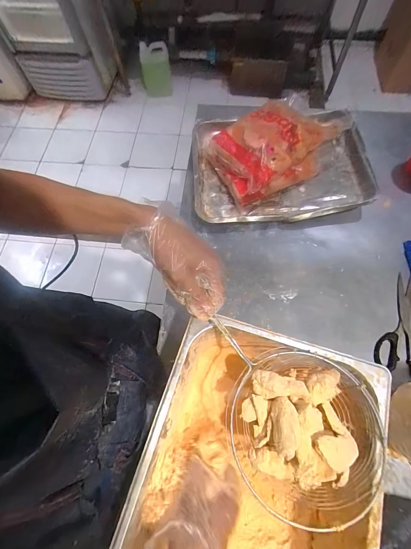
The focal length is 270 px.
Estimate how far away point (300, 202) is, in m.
0.521
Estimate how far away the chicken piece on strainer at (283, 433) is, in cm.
31.1
